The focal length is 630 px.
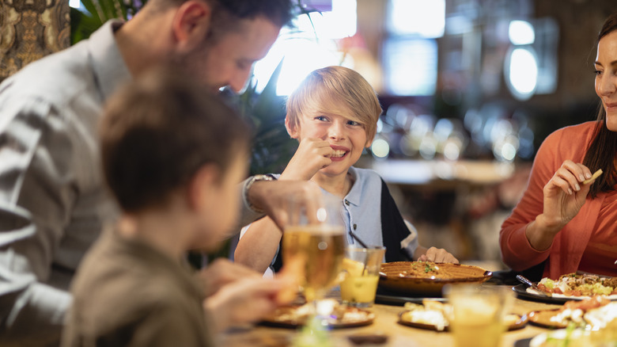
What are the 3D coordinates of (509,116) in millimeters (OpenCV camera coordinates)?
(3870, -1107, 12102)

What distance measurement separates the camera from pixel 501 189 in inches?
247

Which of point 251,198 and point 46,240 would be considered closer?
point 46,240

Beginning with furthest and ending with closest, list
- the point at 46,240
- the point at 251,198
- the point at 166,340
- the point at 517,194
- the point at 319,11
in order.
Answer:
the point at 517,194, the point at 319,11, the point at 251,198, the point at 46,240, the point at 166,340

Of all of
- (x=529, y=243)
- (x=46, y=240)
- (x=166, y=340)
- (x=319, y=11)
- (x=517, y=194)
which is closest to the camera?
(x=166, y=340)

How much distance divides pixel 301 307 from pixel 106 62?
1.97ft

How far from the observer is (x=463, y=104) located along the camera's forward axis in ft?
38.9

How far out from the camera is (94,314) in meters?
0.75

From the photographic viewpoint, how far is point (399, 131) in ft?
33.8

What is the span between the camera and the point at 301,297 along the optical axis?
1.33 meters

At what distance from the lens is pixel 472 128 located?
1138cm

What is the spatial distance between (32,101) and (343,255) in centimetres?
61

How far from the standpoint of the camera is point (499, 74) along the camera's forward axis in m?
12.6

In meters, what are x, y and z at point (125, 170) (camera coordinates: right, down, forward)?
(-0.23, 0.00, 0.79)

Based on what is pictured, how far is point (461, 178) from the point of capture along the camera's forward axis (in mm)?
6844

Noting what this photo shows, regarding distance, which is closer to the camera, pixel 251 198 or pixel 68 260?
pixel 68 260

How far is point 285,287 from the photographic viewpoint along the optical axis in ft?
2.95

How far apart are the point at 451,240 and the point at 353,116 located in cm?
529

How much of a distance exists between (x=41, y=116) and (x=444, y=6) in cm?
1374

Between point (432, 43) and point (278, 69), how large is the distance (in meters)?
12.2

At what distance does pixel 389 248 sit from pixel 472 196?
5.11 meters

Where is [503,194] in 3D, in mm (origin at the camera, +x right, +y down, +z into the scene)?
(1927, 207, 6195)

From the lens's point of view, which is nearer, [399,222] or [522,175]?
[399,222]
